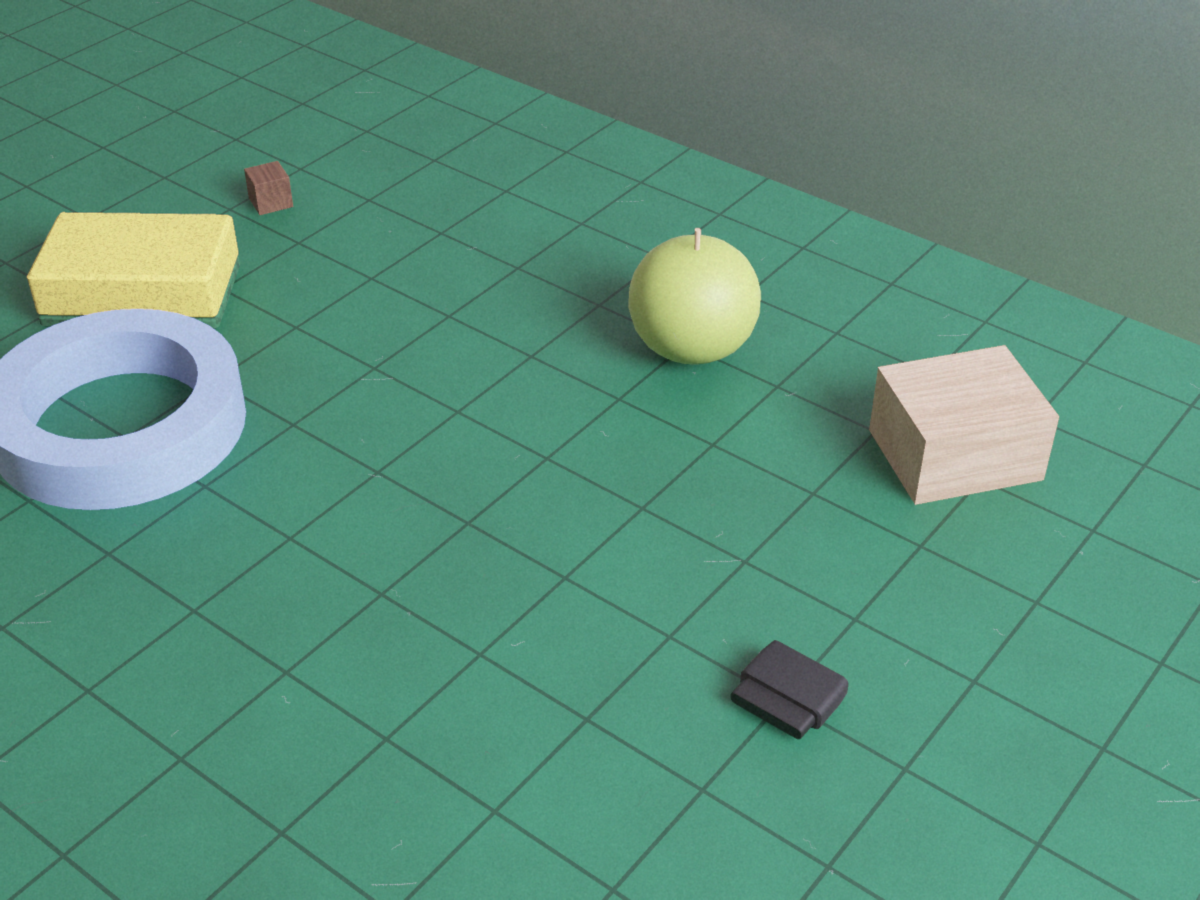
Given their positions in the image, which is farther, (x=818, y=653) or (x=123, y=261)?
(x=123, y=261)

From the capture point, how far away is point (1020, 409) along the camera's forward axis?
0.673 meters

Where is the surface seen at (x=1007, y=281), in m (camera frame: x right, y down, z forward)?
(0.204, -0.084, 0.806)

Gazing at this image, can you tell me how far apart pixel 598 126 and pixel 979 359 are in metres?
0.314

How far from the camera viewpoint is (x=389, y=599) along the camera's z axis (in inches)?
25.17

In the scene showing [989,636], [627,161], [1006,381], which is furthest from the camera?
[627,161]

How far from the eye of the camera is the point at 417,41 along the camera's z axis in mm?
1255

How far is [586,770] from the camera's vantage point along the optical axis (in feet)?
1.889

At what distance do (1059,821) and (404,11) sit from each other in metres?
0.887

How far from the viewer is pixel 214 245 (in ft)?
2.544

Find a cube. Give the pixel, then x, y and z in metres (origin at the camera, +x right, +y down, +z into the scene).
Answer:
[268, 187], at (-0.174, -0.137, 0.843)

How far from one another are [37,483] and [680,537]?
270 millimetres

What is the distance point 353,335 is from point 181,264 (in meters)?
0.087

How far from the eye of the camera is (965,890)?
0.538 metres

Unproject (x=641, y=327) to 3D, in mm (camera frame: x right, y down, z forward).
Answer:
(19, -56, 734)

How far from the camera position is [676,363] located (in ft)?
2.477

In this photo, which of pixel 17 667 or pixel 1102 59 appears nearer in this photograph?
pixel 17 667

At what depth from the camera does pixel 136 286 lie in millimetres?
759
